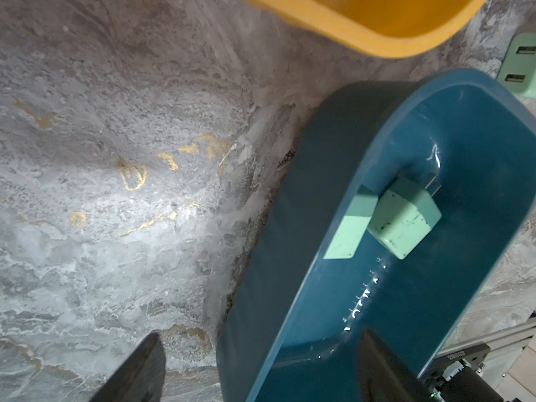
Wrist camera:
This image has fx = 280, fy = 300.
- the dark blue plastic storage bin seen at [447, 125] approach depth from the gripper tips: 4.8 in
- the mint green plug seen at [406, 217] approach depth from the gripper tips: 3.9 in
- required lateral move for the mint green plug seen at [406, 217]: right
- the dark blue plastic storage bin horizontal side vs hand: right
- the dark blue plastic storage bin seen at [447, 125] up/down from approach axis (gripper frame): 1.4 in up
